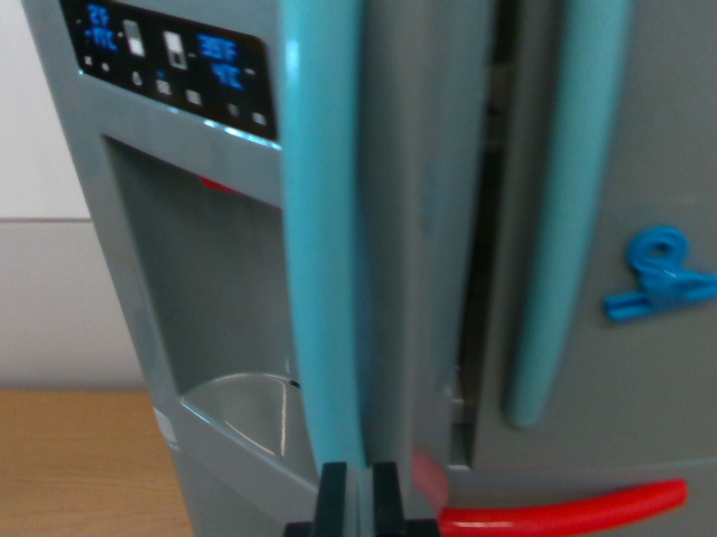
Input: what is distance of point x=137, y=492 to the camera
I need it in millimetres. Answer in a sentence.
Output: The depth of point x=137, y=492 is 534 mm.
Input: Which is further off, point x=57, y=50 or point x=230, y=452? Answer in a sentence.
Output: Of the pair point x=57, y=50 and point x=230, y=452, the one farther out is point x=230, y=452.
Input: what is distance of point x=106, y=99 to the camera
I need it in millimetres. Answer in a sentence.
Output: Point x=106, y=99 lies at roughly 239 mm from the camera.
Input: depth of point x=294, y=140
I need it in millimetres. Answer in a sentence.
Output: Measured from the camera, point x=294, y=140 is 167 mm away.
